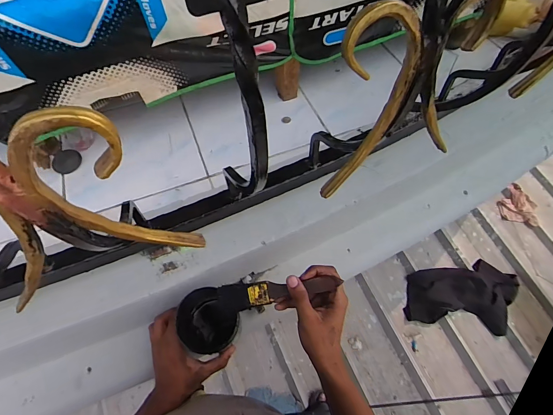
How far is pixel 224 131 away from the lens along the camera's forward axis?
2.515ft

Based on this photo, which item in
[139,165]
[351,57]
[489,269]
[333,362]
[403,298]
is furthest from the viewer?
[489,269]

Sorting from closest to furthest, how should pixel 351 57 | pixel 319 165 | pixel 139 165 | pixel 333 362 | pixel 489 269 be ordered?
pixel 351 57 → pixel 333 362 → pixel 319 165 → pixel 139 165 → pixel 489 269

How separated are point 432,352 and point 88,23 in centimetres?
173.7

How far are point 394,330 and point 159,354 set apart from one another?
4.348 feet

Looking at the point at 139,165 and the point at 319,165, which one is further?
the point at 139,165

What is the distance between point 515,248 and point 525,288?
9.54 inches

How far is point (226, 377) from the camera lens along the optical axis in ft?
4.510

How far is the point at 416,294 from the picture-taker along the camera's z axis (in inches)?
63.15

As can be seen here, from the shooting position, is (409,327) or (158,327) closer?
(158,327)

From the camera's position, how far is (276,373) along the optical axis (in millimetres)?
1449

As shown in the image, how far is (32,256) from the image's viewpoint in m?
0.199

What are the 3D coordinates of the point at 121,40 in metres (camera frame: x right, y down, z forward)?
(-0.255, -0.275, 0.518)

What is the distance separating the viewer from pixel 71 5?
1.516ft

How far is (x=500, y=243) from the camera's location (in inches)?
71.11

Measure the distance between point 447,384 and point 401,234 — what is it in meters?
0.694

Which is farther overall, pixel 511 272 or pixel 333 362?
pixel 511 272

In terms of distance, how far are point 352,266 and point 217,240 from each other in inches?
46.24

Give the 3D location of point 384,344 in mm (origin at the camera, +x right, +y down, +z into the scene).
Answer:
(503, 642, 1477)

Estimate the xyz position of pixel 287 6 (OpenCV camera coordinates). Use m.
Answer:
(0.020, -0.380, 0.599)

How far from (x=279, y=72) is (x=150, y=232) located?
2.093ft

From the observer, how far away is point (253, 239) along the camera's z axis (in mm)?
499

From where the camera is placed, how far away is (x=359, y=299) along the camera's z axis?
5.039 ft
